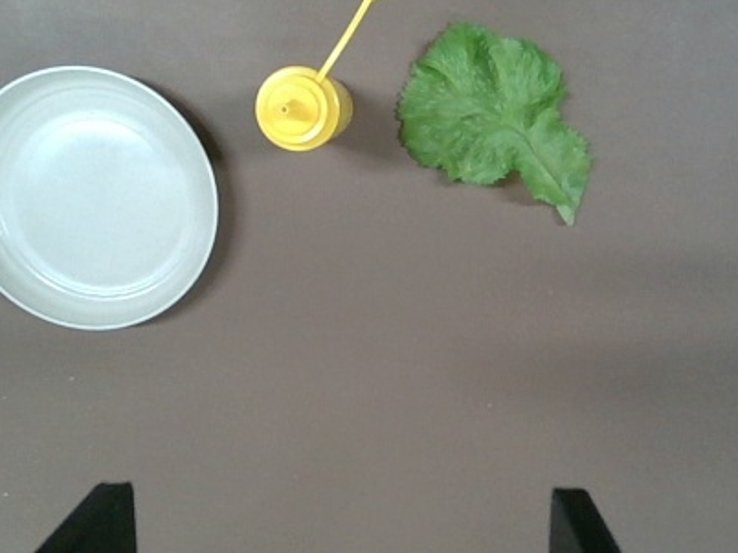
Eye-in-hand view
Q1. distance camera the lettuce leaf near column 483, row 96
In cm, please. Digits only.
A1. 52.5

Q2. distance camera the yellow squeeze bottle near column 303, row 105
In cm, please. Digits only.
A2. 39.0

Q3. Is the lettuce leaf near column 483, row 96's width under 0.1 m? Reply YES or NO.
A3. NO

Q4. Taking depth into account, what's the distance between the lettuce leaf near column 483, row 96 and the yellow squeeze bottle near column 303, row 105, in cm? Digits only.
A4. 18.1

